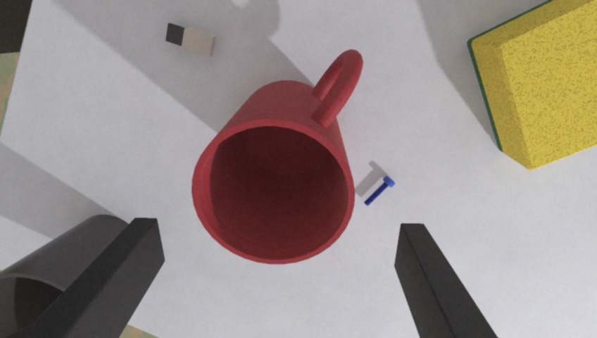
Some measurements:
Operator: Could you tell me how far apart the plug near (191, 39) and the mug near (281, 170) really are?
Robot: 114 millimeters.
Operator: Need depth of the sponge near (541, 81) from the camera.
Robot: 196 millimeters.
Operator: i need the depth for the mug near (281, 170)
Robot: 266 millimeters.
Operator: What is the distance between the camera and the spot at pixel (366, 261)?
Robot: 303 millimeters.
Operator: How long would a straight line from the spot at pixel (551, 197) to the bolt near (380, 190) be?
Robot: 141 millimeters.
